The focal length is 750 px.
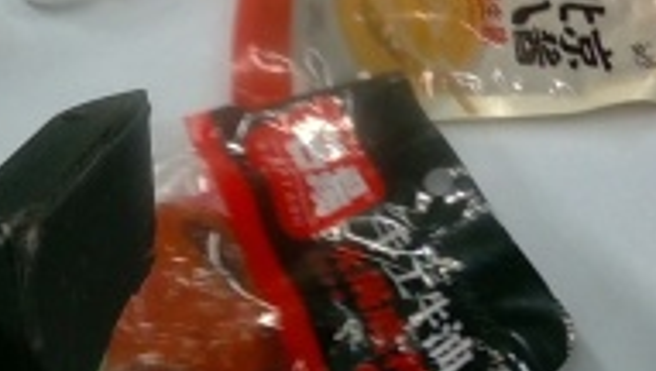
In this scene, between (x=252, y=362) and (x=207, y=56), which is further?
(x=207, y=56)

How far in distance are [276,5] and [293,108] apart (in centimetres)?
4.7

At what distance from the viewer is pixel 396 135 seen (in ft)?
0.713

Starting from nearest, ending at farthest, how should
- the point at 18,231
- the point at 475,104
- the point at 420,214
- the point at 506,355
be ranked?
1. the point at 18,231
2. the point at 506,355
3. the point at 420,214
4. the point at 475,104

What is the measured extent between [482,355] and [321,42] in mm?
114

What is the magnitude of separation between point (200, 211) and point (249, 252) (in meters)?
0.019

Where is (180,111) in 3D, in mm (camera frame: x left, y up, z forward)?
(49, 25, 250)

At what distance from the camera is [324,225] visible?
0.679ft

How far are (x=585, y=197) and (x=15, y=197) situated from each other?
18.6cm

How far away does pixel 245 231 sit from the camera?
0.199 metres

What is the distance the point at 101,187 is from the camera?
0.082 m

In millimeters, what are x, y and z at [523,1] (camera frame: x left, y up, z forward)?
(-68, 63, 251)

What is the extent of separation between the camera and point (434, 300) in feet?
0.629

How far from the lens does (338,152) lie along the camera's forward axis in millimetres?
219

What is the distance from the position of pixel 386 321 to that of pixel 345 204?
36mm

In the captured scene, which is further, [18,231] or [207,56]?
[207,56]

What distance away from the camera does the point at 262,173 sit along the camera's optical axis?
216 mm

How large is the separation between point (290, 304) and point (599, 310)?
0.275ft

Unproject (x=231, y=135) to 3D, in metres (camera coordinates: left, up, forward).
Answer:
(0.029, 0.015, 0.226)

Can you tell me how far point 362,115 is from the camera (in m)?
0.223

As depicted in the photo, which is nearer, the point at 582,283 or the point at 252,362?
the point at 252,362

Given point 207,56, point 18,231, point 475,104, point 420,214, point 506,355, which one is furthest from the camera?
point 207,56

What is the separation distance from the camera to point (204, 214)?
202 mm
